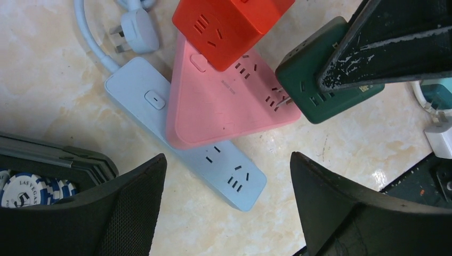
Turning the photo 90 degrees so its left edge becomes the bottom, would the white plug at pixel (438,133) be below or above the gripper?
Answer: above
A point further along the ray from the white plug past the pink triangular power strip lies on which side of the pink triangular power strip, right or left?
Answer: left
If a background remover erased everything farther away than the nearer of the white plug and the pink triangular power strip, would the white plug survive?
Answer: no
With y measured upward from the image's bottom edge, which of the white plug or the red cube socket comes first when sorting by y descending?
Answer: the red cube socket
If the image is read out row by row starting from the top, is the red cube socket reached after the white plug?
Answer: no
